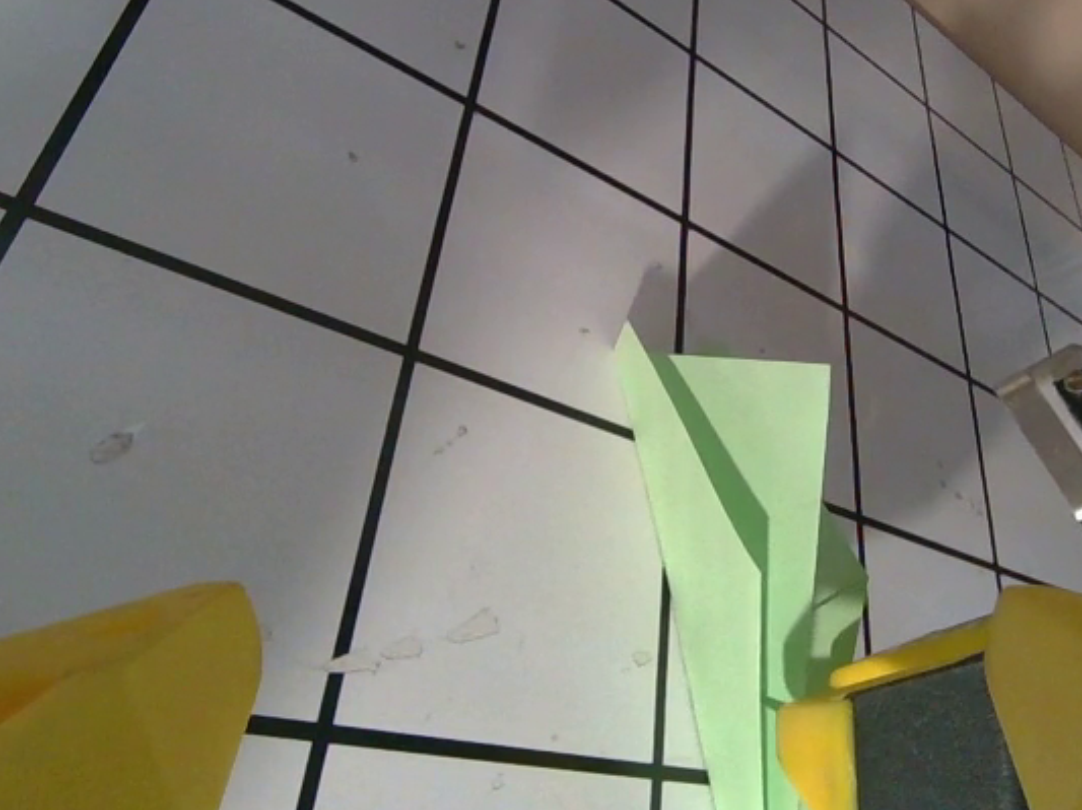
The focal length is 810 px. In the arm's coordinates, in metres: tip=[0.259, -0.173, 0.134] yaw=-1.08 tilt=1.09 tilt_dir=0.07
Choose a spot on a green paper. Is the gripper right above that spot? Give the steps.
Green paper: at (764, 573)
Spot straight below the gripper: (279, 685)
Gap right in the image: about 0.117 m
Gap up in the image: about 0.033 m
Image right, in the arm's axes = (cos(yaw), sin(yaw)) = (cos(-1.08), sin(-1.08)) = (0.471, -0.882)
Image up, in the arm's axes = (-sin(yaw), cos(yaw)) = (0.882, 0.471)
Move = gap right * image right + gap up * image up = 0.117 * (0.471, -0.882) + 0.033 * (0.882, 0.471) = (0.084, -0.088) m
Goal = tip + move = (0.259, -0.173) + (0.084, -0.088) = (0.343, -0.261) m
Distance to move = sqrt(0.084^2 + (-0.088)^2) = 0.122 m
Lined up (within 0.02 m)? 0.122 >= 0.02, so no
